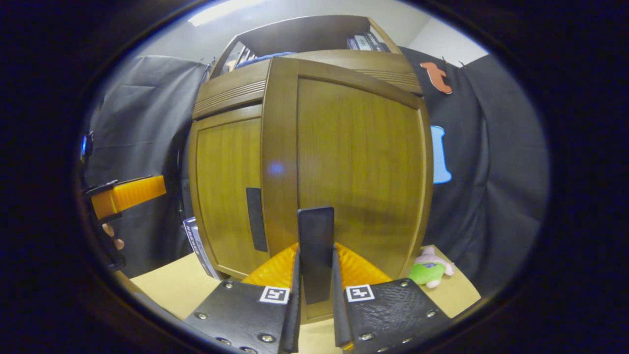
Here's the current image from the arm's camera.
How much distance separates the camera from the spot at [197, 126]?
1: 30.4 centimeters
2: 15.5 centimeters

1: 30.4 centimeters

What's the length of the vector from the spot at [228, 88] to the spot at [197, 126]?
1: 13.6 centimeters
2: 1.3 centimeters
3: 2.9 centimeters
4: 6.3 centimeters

1: 13.6 centimeters

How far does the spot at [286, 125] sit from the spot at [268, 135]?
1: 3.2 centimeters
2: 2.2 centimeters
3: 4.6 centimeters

2: 2.2 centimeters

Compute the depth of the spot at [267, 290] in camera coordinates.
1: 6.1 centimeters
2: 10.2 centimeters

1: 6.1 centimeters

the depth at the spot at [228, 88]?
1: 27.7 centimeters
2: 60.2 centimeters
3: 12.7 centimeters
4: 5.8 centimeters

1: 27.7 centimeters

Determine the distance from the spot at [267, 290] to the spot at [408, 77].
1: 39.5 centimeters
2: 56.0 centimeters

1: 39.5 centimeters

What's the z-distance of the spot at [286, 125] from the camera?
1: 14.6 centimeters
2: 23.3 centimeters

1: 14.6 centimeters

